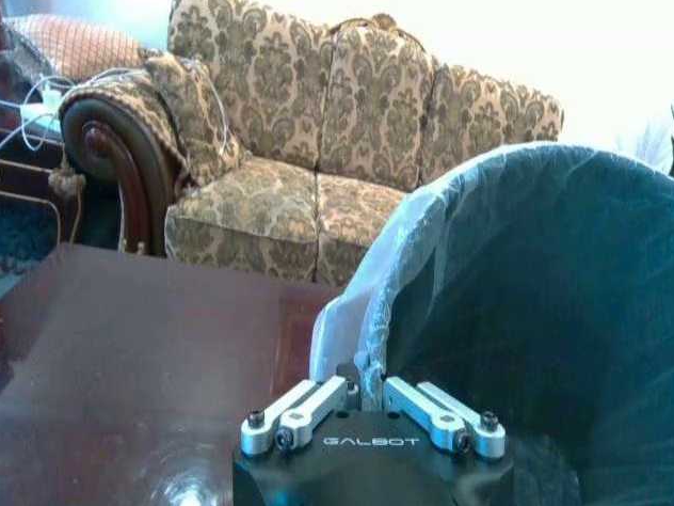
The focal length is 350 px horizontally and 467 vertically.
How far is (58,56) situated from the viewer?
4.396 feet

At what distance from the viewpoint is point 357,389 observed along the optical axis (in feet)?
0.627

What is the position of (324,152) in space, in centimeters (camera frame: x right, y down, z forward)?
(-6.2, -37.5, 171.5)

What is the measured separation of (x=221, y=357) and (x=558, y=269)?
0.530 meters

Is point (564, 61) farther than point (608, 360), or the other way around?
point (564, 61)

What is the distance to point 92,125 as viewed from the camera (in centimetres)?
111.5

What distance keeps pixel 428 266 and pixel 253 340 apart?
49.6 centimetres

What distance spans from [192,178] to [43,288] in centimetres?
66.1

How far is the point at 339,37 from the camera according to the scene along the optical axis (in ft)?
5.502

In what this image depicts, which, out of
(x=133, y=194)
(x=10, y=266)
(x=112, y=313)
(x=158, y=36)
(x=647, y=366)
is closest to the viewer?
(x=647, y=366)

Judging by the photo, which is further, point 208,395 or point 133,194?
point 133,194

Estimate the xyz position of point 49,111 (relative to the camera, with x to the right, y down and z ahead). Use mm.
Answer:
(-1014, -373, 1227)

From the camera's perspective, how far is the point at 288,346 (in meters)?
0.672

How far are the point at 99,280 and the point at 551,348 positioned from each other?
79.5 centimetres

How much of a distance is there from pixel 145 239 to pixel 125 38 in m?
0.844

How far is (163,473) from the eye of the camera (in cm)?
43.9

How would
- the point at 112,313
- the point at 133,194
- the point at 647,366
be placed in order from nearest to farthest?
the point at 647,366 → the point at 112,313 → the point at 133,194

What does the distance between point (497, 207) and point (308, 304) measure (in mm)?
583

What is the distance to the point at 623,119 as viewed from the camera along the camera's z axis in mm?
2185

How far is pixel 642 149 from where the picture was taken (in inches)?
88.82

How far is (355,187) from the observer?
1.613m

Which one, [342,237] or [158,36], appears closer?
[342,237]

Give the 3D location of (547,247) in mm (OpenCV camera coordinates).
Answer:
(172, -4, 279)
